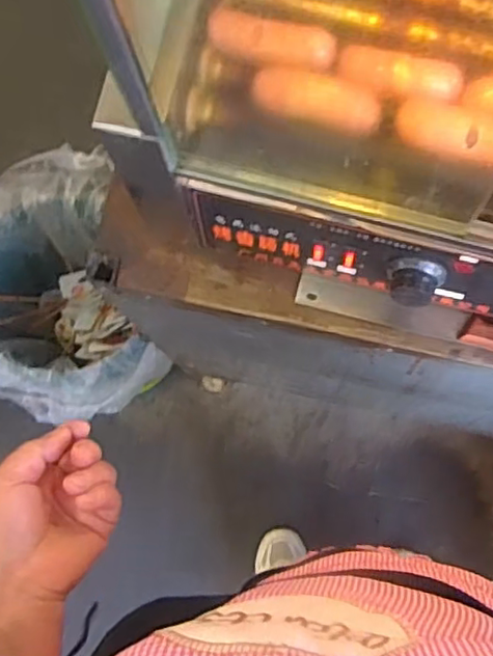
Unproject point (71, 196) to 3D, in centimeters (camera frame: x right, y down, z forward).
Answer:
(-27.6, -20.3, 113.6)

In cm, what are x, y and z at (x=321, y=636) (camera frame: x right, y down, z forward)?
(3.5, 14.7, 29.1)

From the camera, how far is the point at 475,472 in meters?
1.33

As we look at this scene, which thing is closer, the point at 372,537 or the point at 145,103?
the point at 145,103

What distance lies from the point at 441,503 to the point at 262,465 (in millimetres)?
392

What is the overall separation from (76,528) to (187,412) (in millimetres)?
956

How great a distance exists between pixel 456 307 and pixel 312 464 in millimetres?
752

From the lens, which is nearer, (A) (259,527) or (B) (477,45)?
(B) (477,45)

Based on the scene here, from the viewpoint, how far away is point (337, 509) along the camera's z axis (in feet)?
4.33

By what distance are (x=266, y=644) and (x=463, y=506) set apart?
1.16 metres

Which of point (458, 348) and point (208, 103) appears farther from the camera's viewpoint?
point (458, 348)

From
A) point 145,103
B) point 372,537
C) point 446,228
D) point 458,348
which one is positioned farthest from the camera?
point 372,537

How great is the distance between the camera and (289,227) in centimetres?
62.2

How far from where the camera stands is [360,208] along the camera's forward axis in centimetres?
55.3

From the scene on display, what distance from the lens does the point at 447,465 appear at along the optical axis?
4.379ft

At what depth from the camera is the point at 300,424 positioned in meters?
1.36

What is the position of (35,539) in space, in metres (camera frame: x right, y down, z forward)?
(-0.126, 0.129, 0.397)

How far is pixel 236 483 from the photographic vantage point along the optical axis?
4.384 ft

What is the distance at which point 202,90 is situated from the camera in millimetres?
558

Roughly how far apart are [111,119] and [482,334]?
39.8 cm

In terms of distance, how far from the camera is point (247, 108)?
20.96 inches

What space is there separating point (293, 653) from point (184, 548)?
1.09 m

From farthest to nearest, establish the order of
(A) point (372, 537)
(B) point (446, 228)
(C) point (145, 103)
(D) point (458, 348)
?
1. (A) point (372, 537)
2. (D) point (458, 348)
3. (B) point (446, 228)
4. (C) point (145, 103)
